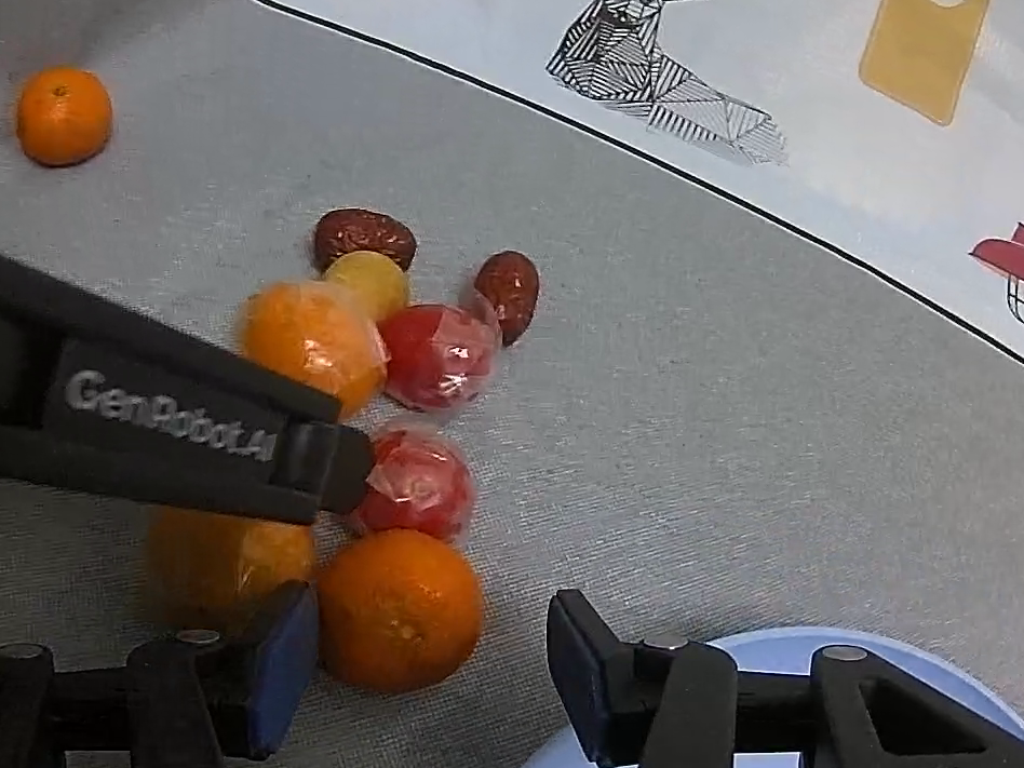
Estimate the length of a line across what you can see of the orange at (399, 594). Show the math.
Physical size ≈ 3.5 cm
Endpoints: (395, 529), (406, 690)
Apparent size = √((406 - 395)² + (690 - 529)²) = 161 px
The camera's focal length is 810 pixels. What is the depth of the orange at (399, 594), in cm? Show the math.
Distance = focal length · physical size / apparent size = 810 · 3.5 / 161 = 17.6 cm
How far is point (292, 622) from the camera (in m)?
0.118
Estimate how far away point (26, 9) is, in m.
0.247
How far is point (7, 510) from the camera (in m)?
0.189
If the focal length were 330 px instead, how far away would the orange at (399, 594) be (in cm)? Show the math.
Distance = focal length · physical size / apparent size = 330 · 3.5 / 161 = 7.2 cm
